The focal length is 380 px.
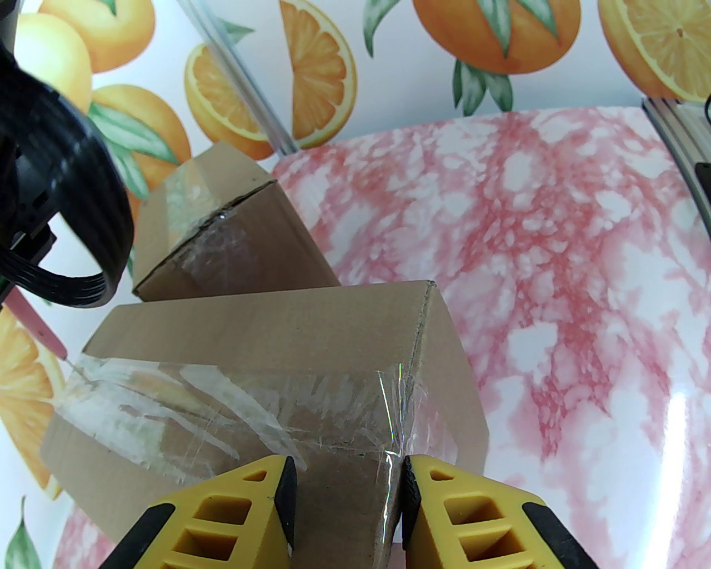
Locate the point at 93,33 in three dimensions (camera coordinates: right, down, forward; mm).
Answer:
(-415, -415, 379)

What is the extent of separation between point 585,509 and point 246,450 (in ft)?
0.685

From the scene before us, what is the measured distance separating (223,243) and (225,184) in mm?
59

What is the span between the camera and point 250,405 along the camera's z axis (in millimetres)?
121

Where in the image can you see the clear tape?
(195,399)

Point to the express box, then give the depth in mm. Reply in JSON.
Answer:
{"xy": [266, 333], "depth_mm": 143}

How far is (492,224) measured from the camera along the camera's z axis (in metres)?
0.363

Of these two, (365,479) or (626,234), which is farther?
(626,234)

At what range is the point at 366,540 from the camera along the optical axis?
0.079 meters

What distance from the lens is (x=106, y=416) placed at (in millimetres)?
147

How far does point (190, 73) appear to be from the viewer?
0.565 metres

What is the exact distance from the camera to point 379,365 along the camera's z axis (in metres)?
0.115

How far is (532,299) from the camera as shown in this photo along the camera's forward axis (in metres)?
0.286

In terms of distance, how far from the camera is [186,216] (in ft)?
0.874

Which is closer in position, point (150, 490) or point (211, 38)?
point (150, 490)

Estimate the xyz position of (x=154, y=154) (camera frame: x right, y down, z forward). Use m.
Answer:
(-0.316, -0.218, 0.528)

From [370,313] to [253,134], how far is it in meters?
0.696

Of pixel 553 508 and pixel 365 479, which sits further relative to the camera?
pixel 553 508

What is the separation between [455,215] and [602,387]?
0.810ft
